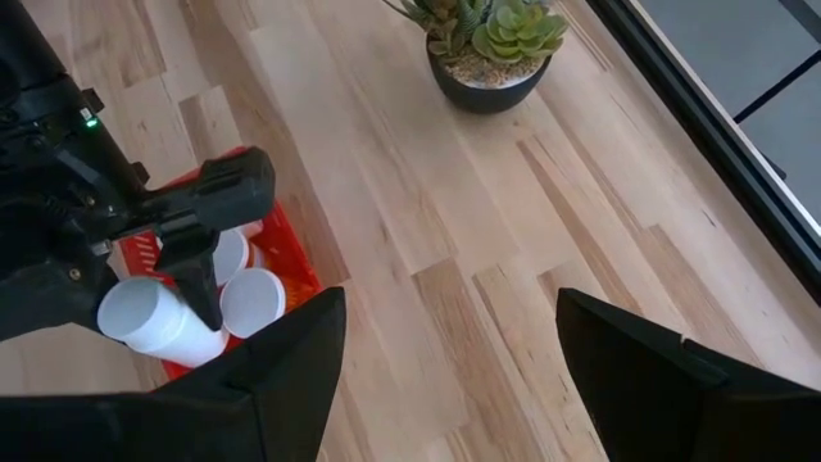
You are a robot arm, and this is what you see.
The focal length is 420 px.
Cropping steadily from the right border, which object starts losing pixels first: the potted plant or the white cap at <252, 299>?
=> The potted plant.
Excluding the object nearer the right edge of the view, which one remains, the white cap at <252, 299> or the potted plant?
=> The white cap.
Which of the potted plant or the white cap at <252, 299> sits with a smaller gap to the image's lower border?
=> The white cap.
